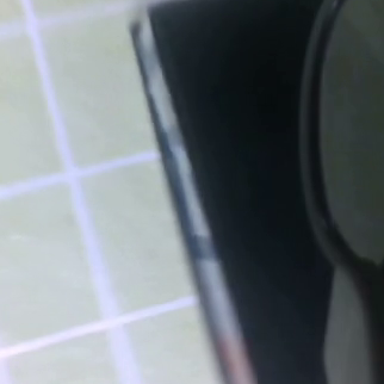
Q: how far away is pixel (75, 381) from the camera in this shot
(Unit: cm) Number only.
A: 23.5
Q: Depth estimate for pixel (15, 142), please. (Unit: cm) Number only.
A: 23.0
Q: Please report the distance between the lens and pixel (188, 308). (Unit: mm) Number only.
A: 240
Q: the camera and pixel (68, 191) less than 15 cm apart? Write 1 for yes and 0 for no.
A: 0
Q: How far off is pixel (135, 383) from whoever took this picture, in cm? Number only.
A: 23.8
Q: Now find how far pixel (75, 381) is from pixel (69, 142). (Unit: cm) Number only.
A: 7.8
